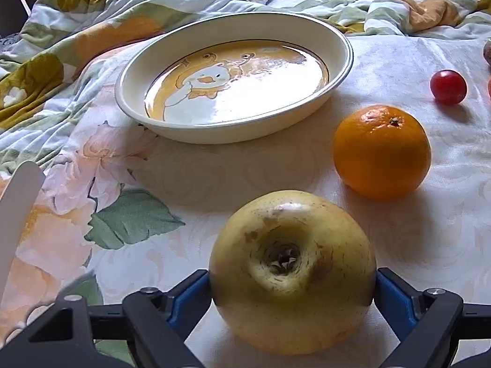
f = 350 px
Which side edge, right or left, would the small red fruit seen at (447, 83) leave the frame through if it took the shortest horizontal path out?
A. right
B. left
A
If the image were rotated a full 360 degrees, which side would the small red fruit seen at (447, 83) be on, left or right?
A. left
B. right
B
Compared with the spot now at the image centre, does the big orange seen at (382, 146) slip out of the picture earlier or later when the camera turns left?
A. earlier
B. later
A
